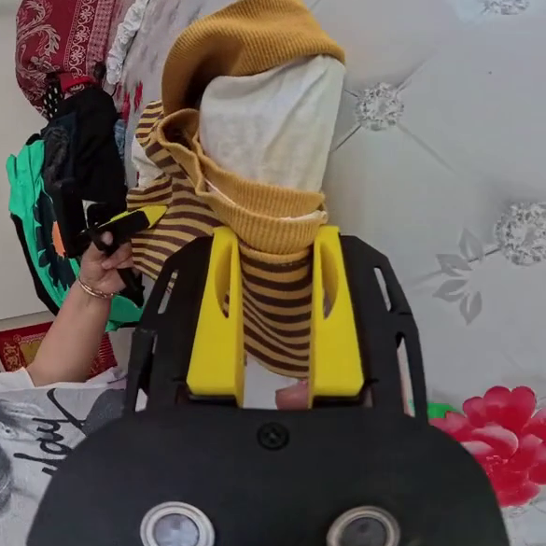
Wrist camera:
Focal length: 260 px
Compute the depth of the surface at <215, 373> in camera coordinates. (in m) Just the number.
0.067
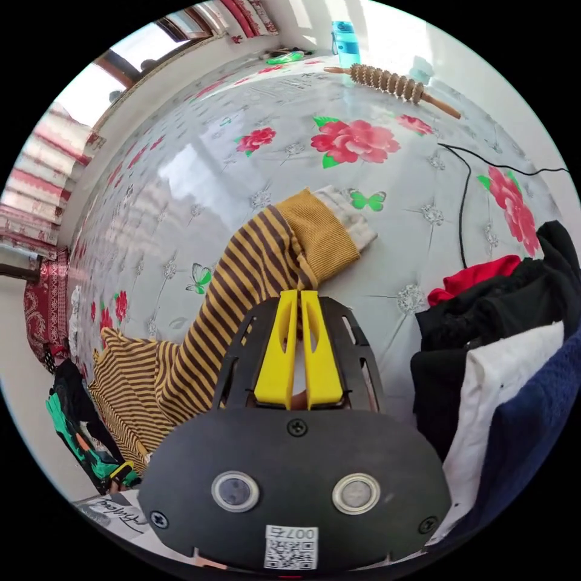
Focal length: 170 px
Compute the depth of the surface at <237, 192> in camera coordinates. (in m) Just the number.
0.227
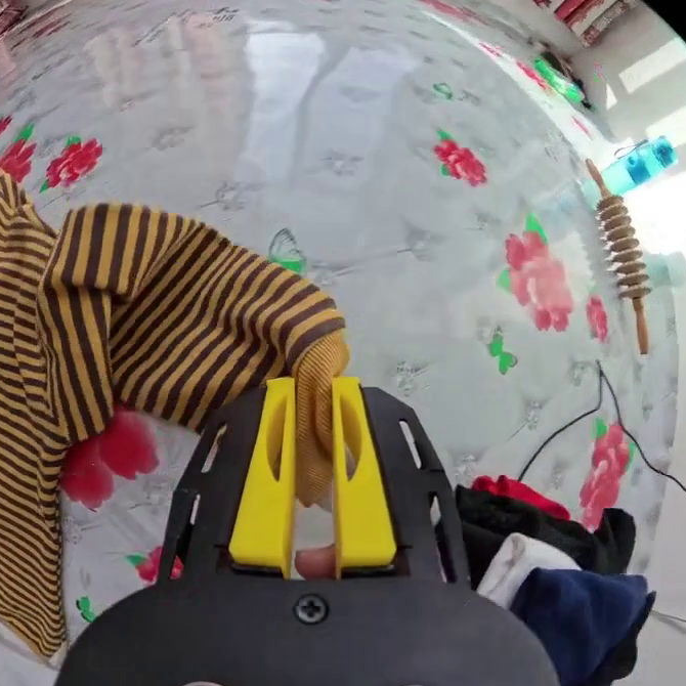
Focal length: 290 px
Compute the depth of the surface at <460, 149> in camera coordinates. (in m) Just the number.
0.339
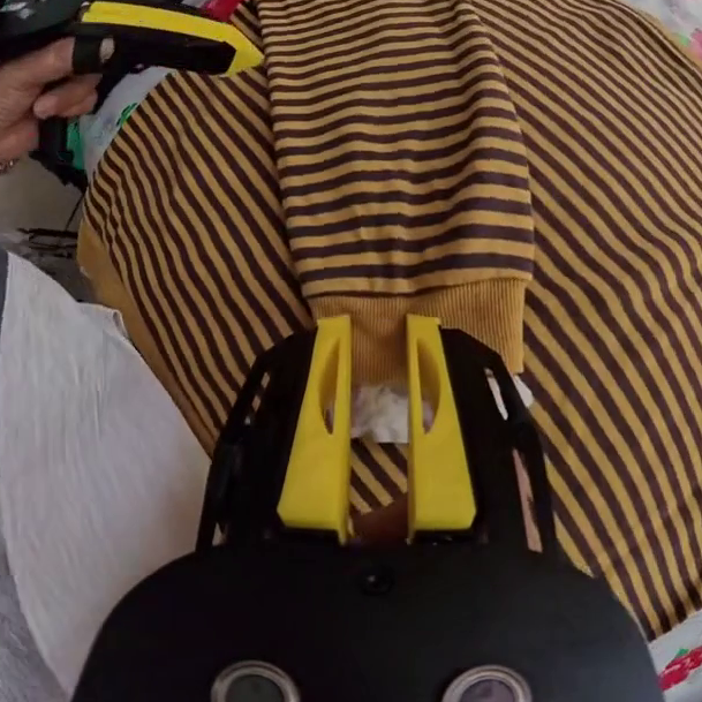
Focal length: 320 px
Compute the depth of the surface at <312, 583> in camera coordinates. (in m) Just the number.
0.046
